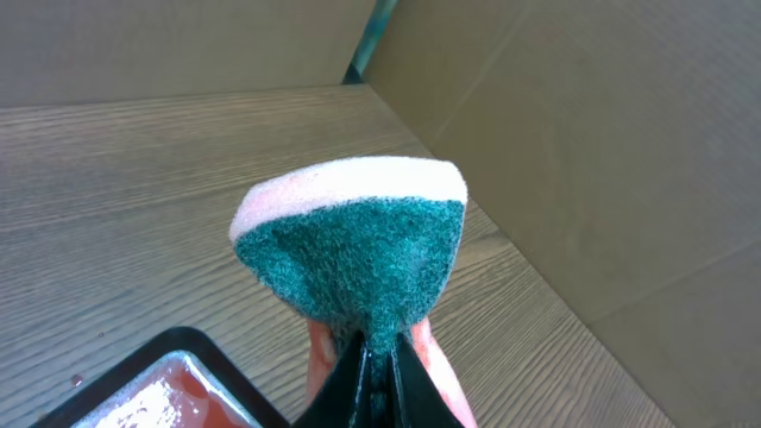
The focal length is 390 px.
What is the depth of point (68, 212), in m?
0.365
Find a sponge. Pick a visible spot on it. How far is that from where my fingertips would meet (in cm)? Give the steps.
Where the fingertips would meet: pixel (376, 353), depth ≈ 9.5 cm
Sponge: pixel (347, 226), depth ≈ 8.1 cm
Ahead = object depth − fingertip depth = 8.1 − 9.5 = -1.4 cm
Right of the fingertips ≈ -0.6 cm
Down from the fingertips ≈ -3.2 cm
Straight-line distance = √(ahead² + right² + down²) = √((-1.4)² + (-0.6)² + (-3.2)²) = 3.5 cm
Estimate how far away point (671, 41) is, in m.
0.419
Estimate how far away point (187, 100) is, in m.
0.525
